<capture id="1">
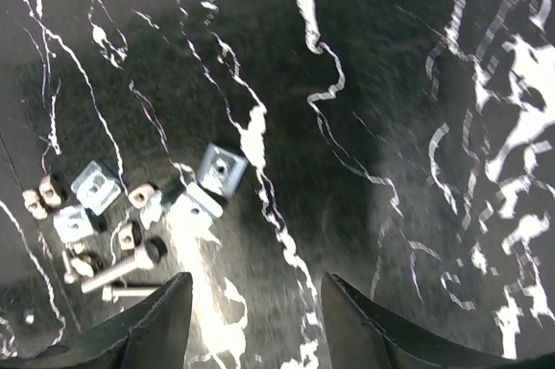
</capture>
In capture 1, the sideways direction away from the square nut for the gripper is right.
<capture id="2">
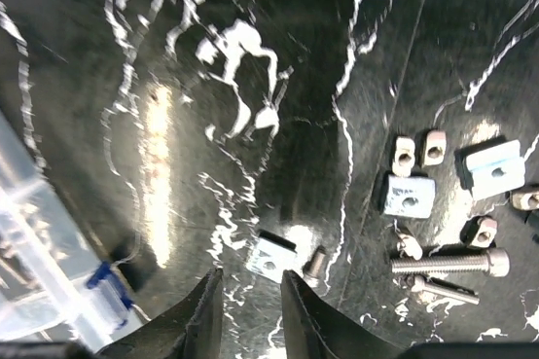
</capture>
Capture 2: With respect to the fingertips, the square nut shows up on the right side of the frame.
